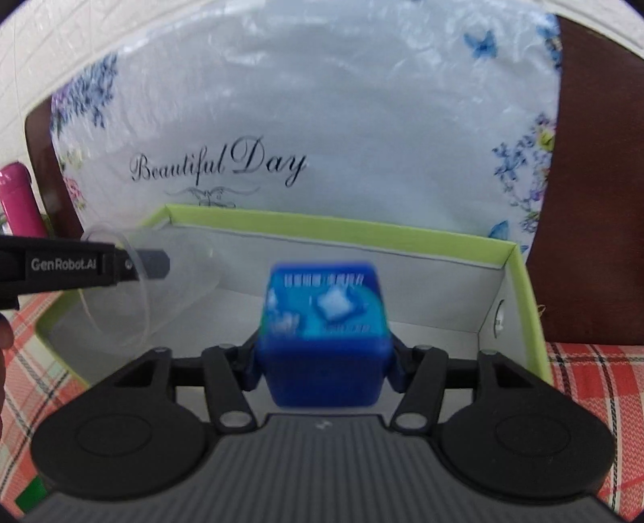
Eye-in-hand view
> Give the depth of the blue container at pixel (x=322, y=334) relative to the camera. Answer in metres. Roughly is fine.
Its depth is about 0.10 metres.
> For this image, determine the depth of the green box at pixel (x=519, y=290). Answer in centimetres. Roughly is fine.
Estimated at 13 centimetres.
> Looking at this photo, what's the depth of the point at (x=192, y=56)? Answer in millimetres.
The camera is 154 millimetres from the point at (x=192, y=56).
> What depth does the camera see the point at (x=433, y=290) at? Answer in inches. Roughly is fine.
About 8 inches.
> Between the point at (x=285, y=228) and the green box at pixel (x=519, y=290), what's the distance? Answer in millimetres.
I'd say 153 millimetres.
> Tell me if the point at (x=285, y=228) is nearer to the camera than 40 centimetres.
yes
